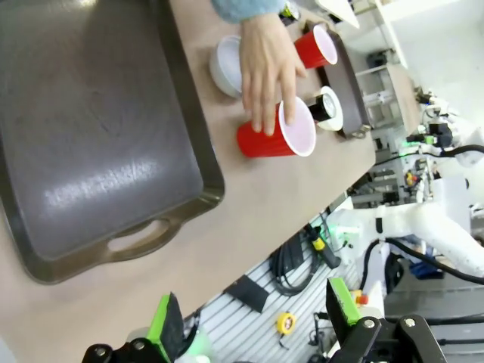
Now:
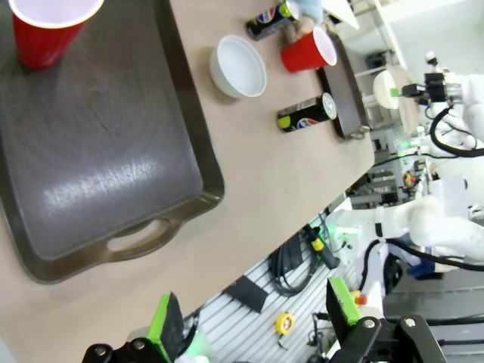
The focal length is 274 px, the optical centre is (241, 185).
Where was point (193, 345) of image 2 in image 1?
[194, 345]
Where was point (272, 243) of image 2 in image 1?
[273, 242]
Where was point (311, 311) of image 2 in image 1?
[312, 310]
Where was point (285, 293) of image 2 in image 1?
[286, 292]
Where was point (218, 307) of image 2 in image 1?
[219, 307]
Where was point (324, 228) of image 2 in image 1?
[325, 228]
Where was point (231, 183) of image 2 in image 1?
[231, 183]
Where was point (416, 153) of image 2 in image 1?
[417, 152]
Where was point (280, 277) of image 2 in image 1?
[281, 277]
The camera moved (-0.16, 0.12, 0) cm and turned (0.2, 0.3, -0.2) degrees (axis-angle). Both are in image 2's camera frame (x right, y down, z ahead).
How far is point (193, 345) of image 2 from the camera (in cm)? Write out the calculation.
Same point in image 1: (194, 345)
Lens distortion: too large to triangulate
Depth ≈ 48.0 cm
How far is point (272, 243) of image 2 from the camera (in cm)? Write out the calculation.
Same point in image 1: (273, 242)
Lens distortion: small
Without the rotation = (273, 242) rotated by (-0.2, -0.3, 0.2) degrees = (271, 243)
Parallax in x = 271 - 272 = -1 px, too small to triangulate
Depth ≈ 49.3 cm
